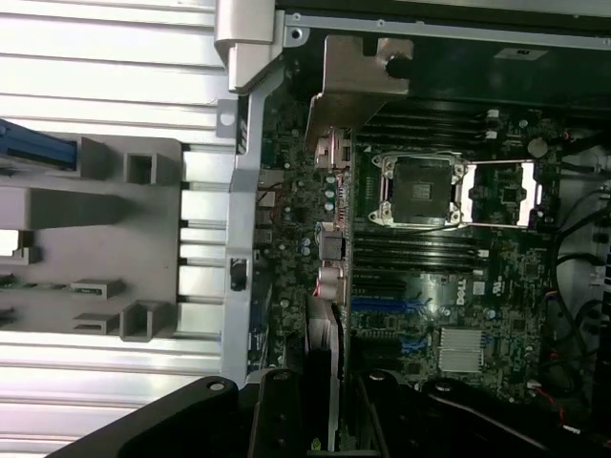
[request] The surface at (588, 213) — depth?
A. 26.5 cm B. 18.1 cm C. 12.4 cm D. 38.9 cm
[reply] D
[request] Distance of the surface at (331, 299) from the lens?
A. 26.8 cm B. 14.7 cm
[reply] B
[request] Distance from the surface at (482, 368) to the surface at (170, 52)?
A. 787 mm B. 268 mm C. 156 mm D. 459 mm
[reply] D
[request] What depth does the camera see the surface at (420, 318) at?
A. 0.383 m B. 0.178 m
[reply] A
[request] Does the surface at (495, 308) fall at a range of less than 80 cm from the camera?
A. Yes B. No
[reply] A
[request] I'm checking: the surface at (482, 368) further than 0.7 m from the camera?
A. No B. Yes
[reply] A
